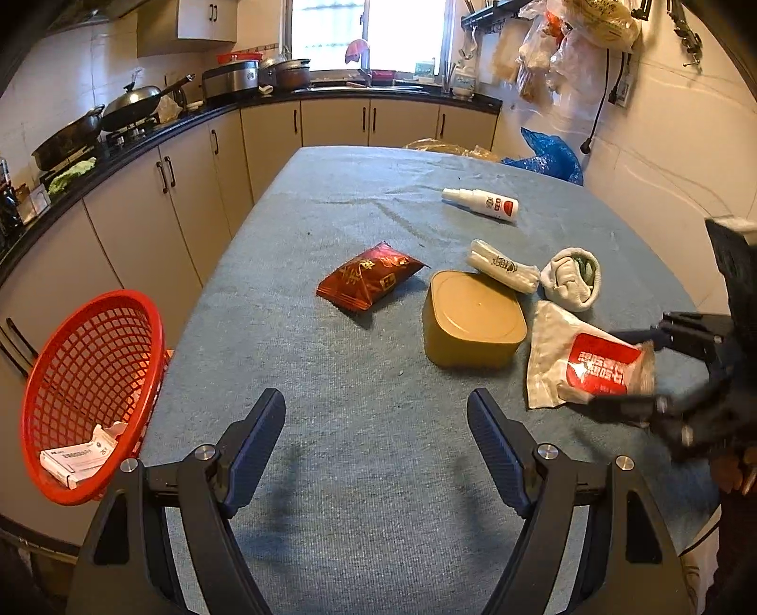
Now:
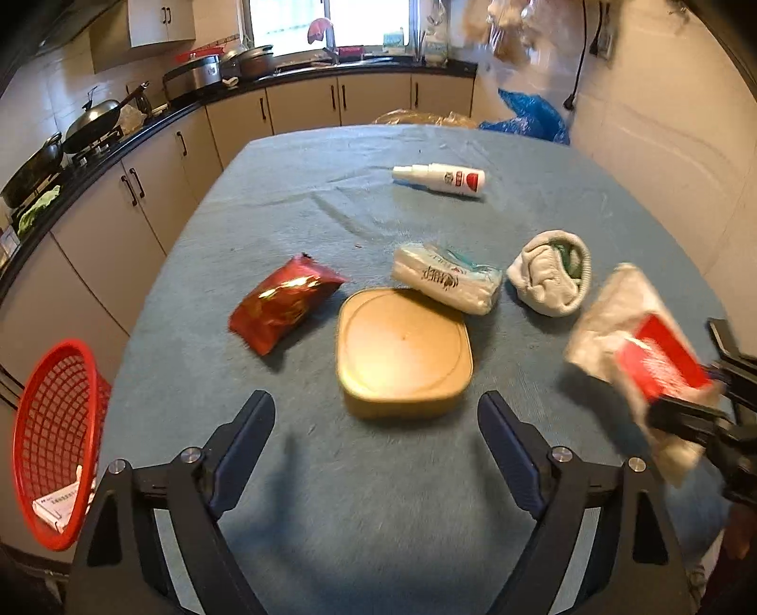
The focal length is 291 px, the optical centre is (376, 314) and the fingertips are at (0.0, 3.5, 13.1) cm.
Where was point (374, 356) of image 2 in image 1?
[460, 312]
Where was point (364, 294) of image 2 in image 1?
[445, 273]
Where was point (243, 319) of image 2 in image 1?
[335, 285]
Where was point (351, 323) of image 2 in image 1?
[439, 290]
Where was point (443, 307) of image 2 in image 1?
[503, 287]
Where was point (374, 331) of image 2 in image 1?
[457, 297]
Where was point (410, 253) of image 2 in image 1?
[483, 246]
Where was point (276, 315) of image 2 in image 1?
[372, 282]
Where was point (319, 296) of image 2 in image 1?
[404, 274]
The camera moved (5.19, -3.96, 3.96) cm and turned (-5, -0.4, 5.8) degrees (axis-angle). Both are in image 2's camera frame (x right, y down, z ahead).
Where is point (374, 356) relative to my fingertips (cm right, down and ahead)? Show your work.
Same point in image 1: (460, 312)
Lens distortion: small
Without the rotation = (460, 312) rotated by (5, 0.4, -5.8) degrees = (461, 278)
Disparity in x = 461 - 374 = 87 px
Pixels from centre = 461 - 376 = 85 px
Depth = (focal length × move right - pixels from centre × move ahead) / disparity = (291 × 5.19 - 85 × 3.96) / 87 = (1510.29 - 336.6) / 87 = 1173.69 / 87 = 13.5 cm
Right of the camera = (x - centre x) × depth / focal length = (374 - 376) × 13.5 / 291 = -0.1 cm
Down from the camera = (y - centre y) × depth / focal length = (356 - 314) × 13.5 / 291 = 1.9 cm
From the fingertips = (right, down, depth) - fingertips = (-0.1, 1.9, 13.5) - (0.0, 3.5, 13.1) = (-0.1, -1.6, 0.4) cm
Between the fingers? maybe
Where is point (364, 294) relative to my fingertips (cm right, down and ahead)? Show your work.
Same point in image 1: (445, 273)
Lens distortion: small
Without the rotation = (445, 273) rotated by (5, 0.4, -5.8) degrees = (442, 240)
Disparity in x = 442 - 364 = 78 px
Pixels from centre = 442 - 376 = 66 px
Depth = (focal length × move right - pixels from centre × move ahead) / disparity = (291 × 5.19 - 66 × 3.96) / 78 = (1510.29 - 261.36) / 78 = 1248.93 / 78 = 16.0 cm
Right of the camera = (x - centre x) × depth / focal length = (364 - 376) × 16.0 / 291 = -0.7 cm
Down from the camera = (y - centre y) × depth / focal length = (294 - 314) × 16.0 / 291 = -1.1 cm
From the fingertips = (right, down, depth) - fingertips = (-0.7, -1.1, 16.0) - (0.0, 3.5, 13.1) = (-0.7, -4.6, 2.9) cm
Between the fingers? no
